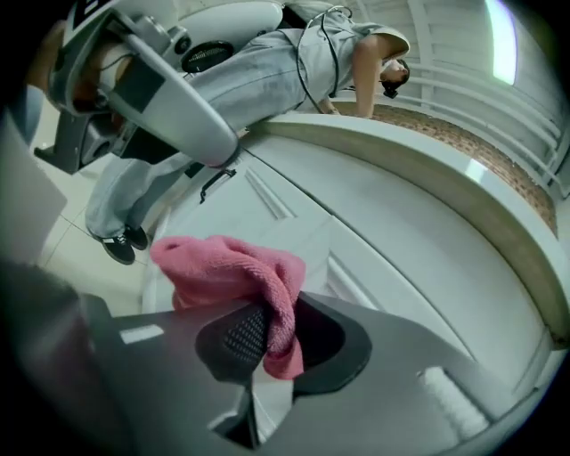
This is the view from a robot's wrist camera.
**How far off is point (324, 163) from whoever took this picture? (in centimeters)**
19.4 cm from the camera.

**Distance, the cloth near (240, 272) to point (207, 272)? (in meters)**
It's about 0.025 m.

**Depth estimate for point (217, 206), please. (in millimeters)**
272 mm.

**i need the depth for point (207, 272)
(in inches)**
About 3.5 in from the camera.

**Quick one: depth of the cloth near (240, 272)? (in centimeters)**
About 8.9 cm from the camera.

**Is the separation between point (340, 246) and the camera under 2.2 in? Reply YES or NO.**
NO

